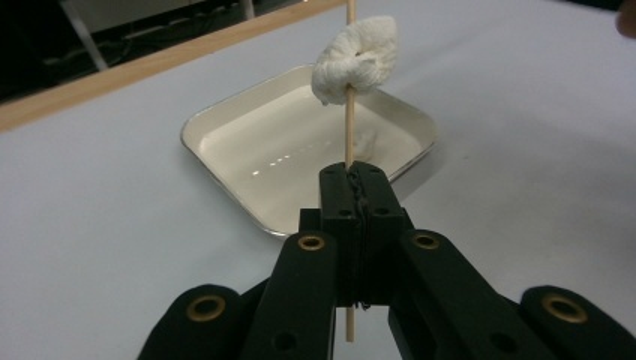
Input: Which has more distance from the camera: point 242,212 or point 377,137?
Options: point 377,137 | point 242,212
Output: point 377,137
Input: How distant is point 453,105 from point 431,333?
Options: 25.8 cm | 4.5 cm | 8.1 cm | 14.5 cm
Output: 25.8 cm
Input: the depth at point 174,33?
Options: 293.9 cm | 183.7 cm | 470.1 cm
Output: 183.7 cm
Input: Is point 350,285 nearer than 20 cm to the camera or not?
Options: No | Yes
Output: Yes
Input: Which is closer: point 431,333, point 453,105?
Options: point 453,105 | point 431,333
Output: point 431,333
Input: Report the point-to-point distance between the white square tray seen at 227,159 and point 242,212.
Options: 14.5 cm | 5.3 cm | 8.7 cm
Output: 5.3 cm
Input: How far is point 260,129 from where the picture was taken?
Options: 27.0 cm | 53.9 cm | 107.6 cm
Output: 27.0 cm
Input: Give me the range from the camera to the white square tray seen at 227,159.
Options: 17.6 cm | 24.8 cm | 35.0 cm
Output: 24.8 cm
